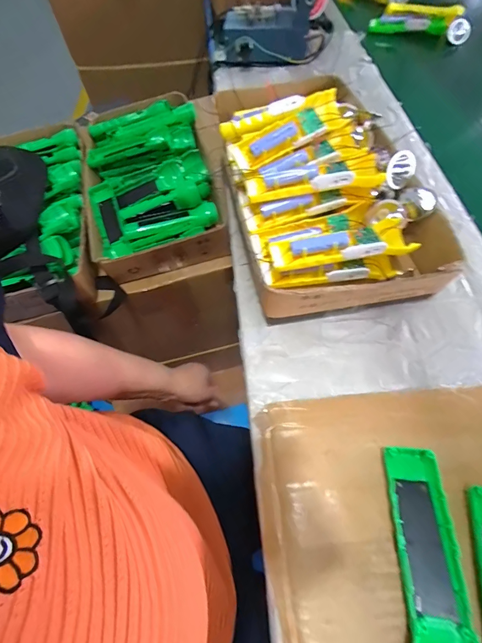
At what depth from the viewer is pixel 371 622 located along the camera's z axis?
0.293 meters

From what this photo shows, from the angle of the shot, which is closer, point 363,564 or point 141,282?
point 363,564

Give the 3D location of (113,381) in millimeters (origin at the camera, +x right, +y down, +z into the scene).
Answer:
(-167, 76, 440)

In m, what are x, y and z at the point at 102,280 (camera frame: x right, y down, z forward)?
(-0.239, -0.072, 0.565)

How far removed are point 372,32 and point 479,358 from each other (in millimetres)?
807

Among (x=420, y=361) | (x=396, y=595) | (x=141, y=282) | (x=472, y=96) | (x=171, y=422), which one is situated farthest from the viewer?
(x=472, y=96)

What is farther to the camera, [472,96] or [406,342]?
[472,96]

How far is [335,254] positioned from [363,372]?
137mm

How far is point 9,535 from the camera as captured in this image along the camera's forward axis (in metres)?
0.156

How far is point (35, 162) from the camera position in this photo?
575 millimetres

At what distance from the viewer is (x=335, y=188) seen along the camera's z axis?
410 millimetres

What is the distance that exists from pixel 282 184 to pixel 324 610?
1.362ft

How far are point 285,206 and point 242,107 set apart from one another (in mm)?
260

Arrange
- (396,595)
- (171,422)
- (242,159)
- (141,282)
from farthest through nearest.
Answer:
(141,282), (171,422), (242,159), (396,595)

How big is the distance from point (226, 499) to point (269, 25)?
0.863 m

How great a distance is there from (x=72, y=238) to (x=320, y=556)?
1.793 feet

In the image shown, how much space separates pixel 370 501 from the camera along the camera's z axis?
1.077ft

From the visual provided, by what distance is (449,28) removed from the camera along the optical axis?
0.718 meters

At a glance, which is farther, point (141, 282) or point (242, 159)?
point (141, 282)

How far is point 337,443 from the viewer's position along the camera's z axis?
35.4 cm

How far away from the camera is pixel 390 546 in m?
0.312

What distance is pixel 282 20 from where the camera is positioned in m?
0.658

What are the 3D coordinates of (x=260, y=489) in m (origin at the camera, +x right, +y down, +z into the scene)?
(0.017, 0.156, 0.340)
